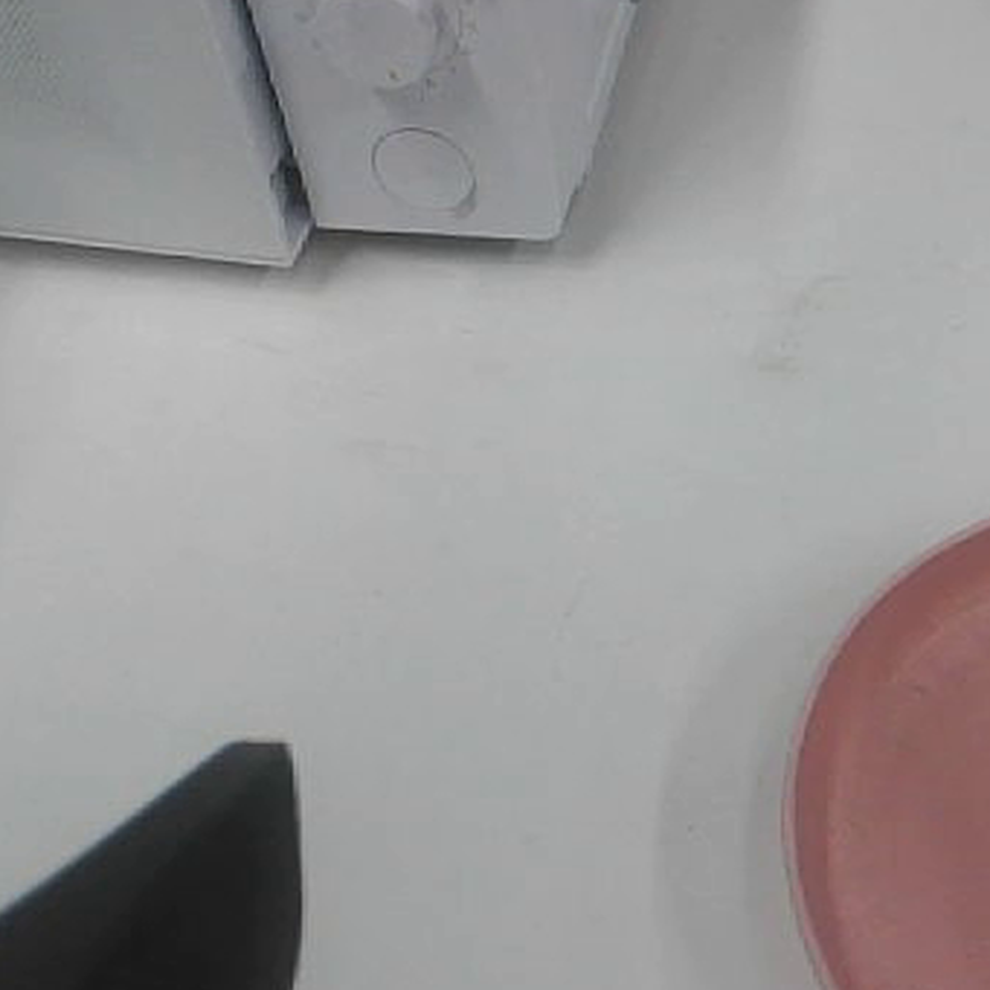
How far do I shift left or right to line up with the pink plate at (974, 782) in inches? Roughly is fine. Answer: right 3 inches
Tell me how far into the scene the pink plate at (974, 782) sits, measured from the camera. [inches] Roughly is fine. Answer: 15 inches
